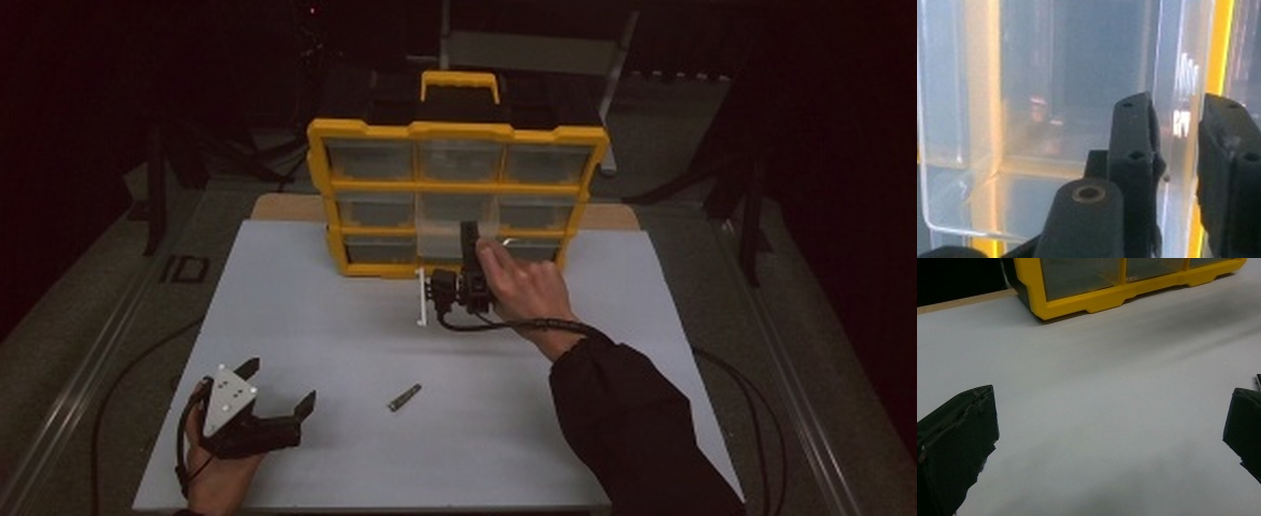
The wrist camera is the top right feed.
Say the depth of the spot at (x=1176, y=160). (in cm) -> That's 9.6 centimetres.
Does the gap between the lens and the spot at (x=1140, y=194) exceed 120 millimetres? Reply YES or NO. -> NO
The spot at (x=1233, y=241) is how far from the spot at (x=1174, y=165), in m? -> About 0.025 metres, straight-line.
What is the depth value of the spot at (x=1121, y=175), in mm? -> Around 77 millimetres.
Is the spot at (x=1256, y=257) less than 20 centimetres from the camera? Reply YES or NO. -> YES
